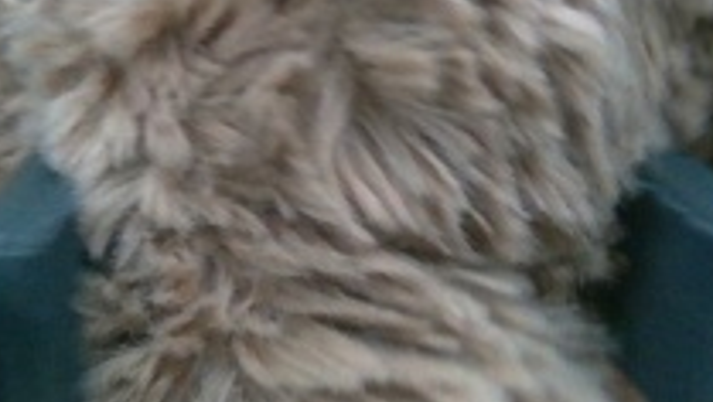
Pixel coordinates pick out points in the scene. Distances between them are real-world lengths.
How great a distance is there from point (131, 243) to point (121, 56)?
2.1 centimetres

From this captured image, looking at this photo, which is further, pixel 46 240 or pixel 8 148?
pixel 8 148

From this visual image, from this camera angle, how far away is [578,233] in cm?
8.4

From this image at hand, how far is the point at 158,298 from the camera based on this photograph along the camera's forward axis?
0.263 ft

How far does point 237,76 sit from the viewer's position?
0.078 m

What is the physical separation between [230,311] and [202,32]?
0.099ft

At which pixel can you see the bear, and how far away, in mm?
(315, 161), 77 mm

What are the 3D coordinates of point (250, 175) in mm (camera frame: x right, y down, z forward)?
(-11, -3, 78)

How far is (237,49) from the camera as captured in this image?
7.7 cm

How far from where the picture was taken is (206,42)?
78 millimetres

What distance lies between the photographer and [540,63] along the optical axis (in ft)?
0.251

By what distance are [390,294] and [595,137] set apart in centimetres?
2.7

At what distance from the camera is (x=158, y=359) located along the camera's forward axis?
0.081m

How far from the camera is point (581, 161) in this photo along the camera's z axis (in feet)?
0.268

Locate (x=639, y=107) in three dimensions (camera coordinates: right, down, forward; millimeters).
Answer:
(31, -11, 84)

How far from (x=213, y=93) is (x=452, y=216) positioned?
0.028 metres
